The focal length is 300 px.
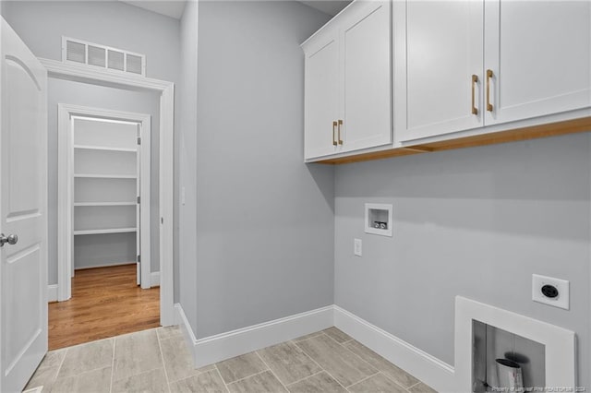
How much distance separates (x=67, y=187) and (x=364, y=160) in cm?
320

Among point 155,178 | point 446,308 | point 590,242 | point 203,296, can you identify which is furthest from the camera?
point 155,178

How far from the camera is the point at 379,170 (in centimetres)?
213

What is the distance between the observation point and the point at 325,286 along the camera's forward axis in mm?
2525

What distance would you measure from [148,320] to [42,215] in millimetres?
1288

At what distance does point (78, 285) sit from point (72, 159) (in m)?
1.59

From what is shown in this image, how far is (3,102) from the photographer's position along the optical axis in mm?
1526

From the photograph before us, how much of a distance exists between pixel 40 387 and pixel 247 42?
2.55m

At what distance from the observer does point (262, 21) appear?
2229mm

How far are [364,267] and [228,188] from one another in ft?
3.82

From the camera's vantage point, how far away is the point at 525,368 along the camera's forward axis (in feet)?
4.64

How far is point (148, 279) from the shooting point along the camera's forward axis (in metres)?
3.72

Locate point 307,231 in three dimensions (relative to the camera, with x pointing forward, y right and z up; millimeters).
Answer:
(2428, 101, -281)

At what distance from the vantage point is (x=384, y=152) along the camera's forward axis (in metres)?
1.83

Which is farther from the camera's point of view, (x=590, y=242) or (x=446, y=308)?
(x=446, y=308)

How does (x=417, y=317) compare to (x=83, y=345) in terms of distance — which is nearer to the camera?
(x=417, y=317)

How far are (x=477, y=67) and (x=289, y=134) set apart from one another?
1365 mm

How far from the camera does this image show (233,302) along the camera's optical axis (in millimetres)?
2119

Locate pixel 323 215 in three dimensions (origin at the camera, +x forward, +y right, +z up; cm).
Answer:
(250, 24, -16)

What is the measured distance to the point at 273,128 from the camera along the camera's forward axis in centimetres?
227

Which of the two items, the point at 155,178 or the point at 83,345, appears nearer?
the point at 83,345

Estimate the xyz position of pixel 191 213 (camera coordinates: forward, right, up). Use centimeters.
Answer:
(211, -73, -12)

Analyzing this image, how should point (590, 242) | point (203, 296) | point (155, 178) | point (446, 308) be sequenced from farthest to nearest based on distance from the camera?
point (155, 178)
point (203, 296)
point (446, 308)
point (590, 242)
